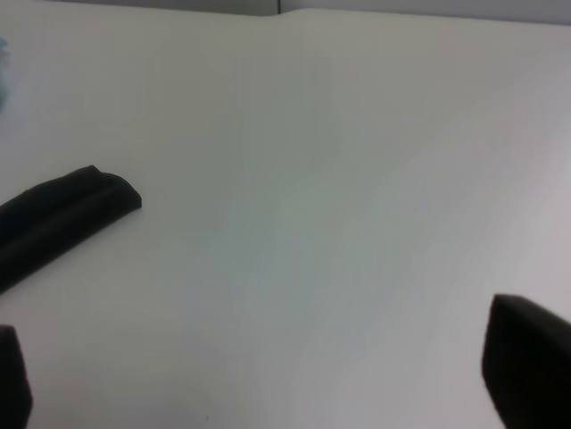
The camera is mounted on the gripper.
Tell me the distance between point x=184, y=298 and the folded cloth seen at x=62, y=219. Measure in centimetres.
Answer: 11.8
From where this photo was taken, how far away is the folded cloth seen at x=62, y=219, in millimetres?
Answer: 434
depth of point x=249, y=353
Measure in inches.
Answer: 15.2
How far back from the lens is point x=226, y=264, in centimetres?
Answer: 42.7
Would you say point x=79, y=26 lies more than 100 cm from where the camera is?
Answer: No
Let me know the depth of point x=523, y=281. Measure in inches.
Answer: 16.4
